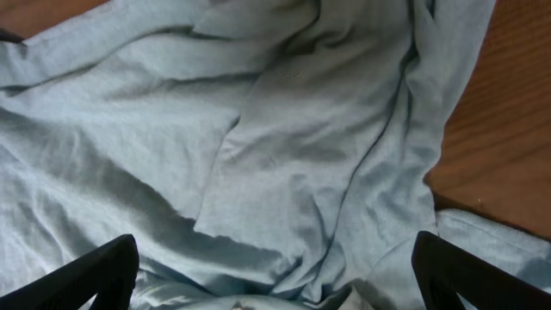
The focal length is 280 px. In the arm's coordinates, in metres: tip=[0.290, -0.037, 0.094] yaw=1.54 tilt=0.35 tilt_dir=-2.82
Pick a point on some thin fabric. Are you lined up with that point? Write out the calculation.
Thin fabric: at (222, 124)
Where the gripper would land: (292, 187)
Error right in the image ~ -0.050 m
Error up in the image ~ 0.044 m
Image right, in the arm's axes = (cos(yaw), sin(yaw)) = (cos(1.54), sin(1.54)) = (0.031, 1.000)
Image up, in the arm's axes = (-sin(yaw), cos(yaw)) = (-1.000, 0.031)
Move = error right * image right + error up * image up = -0.050 * (0.031, 1.000) + 0.044 * (-1.000, 0.031) = (-0.046, -0.049) m
Goal = tip + move = (0.290, -0.037) + (-0.046, -0.049) = (0.244, -0.086) m
Length of the move = sqrt((-0.046)**2 + (-0.049)**2) = 0.067 m
Lined up (within 0.02 m)? 0.067 >= 0.02, so no
